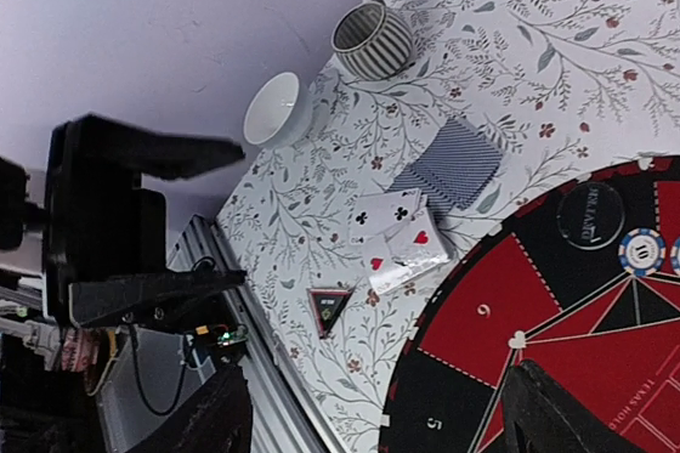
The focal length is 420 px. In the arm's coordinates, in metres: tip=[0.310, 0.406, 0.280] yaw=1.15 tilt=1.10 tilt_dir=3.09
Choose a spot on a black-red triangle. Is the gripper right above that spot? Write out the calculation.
Black-red triangle: pixel (327, 303)
Spot straight below the gripper: (571, 374)
Gap right in the image: about -0.253 m
Gap up in the image: about 0.107 m
Image right, in the arm's axes = (cos(yaw), sin(yaw)) = (cos(1.15), sin(1.15)) = (0.408, 0.913)
Image up, in the arm's axes = (-sin(yaw), cos(yaw)) = (-0.913, 0.408)
Move = gap right * image right + gap up * image up = -0.253 * (0.408, 0.913) + 0.107 * (-0.913, 0.408) = (-0.201, -0.187) m
New position = tip + move = (0.310, 0.406) + (-0.201, -0.187) = (0.109, 0.219) m
Distance to move = sqrt((-0.201)^2 + (-0.187)^2) = 0.275 m
Lined up (within 0.02 m)? 0.275 >= 0.02, so no
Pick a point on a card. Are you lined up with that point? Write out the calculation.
Card: pixel (378, 213)
Spot straight below the gripper: (571, 374)
Gap right in the image: about -0.179 m
Gap up in the image: about 0.199 m
Image right, in the arm's axes = (cos(yaw), sin(yaw)) = (cos(1.15), sin(1.15)) = (0.408, 0.913)
Image up, in the arm's axes = (-sin(yaw), cos(yaw)) = (-0.913, 0.408)
Move = gap right * image right + gap up * image up = -0.179 * (0.408, 0.913) + 0.199 * (-0.913, 0.408) = (-0.255, -0.082) m
New position = tip + move = (0.310, 0.406) + (-0.255, -0.082) = (0.055, 0.324) m
Distance to move = sqrt((-0.255)^2 + (-0.082)^2) = 0.268 m
Lined up (within 0.02 m)? 0.268 >= 0.02, so no
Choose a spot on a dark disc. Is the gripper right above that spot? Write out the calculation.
Dark disc: pixel (591, 213)
Spot straight below the gripper: (571, 374)
Gap right in the image: about 0.044 m
Gap up in the image: about 0.128 m
Image right, in the arm's axes = (cos(yaw), sin(yaw)) = (cos(1.15), sin(1.15)) = (0.408, 0.913)
Image up, in the arm's axes = (-sin(yaw), cos(yaw)) = (-0.913, 0.408)
Move = gap right * image right + gap up * image up = 0.044 * (0.408, 0.913) + 0.128 * (-0.913, 0.408) = (-0.099, 0.092) m
New position = tip + move = (0.310, 0.406) + (-0.099, 0.092) = (0.211, 0.498) m
Distance to move = sqrt((-0.099)^2 + 0.092^2) = 0.135 m
Lined up (within 0.02 m)? 0.135 >= 0.02, so no
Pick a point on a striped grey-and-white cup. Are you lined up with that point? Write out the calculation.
Striped grey-and-white cup: pixel (373, 37)
Spot straight below the gripper: (571, 374)
Gap right in the image: about -0.127 m
Gap up in the image: about 0.390 m
Image right, in the arm's axes = (cos(yaw), sin(yaw)) = (cos(1.15), sin(1.15)) = (0.408, 0.913)
Image up, in the arm's axes = (-sin(yaw), cos(yaw)) = (-0.913, 0.408)
Move = gap right * image right + gap up * image up = -0.127 * (0.408, 0.913) + 0.390 * (-0.913, 0.408) = (-0.408, 0.043) m
New position = tip + move = (0.310, 0.406) + (-0.408, 0.043) = (-0.098, 0.449) m
Distance to move = sqrt((-0.408)^2 + 0.043^2) = 0.410 m
Lined up (within 0.02 m)? 0.410 >= 0.02, so no
